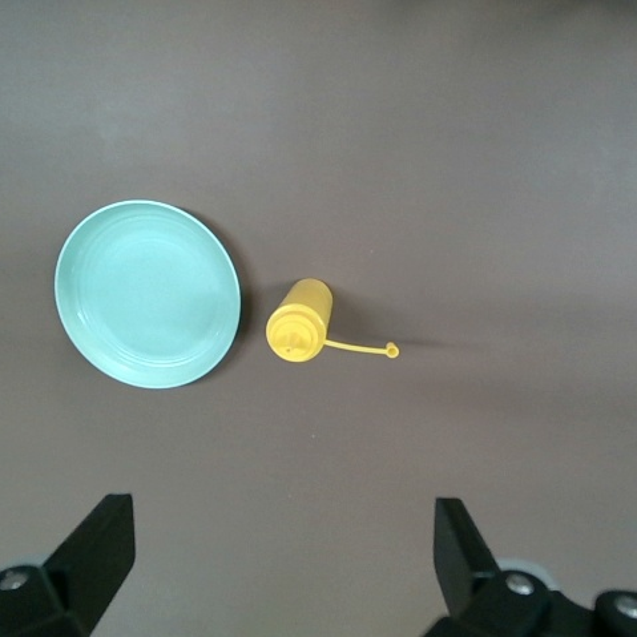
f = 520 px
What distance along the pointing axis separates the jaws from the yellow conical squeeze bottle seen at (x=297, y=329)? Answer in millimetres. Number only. 238
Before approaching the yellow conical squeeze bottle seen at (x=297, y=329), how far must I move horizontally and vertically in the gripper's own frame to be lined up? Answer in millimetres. 6 left and 26 up
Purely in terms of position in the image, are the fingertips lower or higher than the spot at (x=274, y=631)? higher
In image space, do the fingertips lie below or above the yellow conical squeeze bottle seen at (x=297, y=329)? below
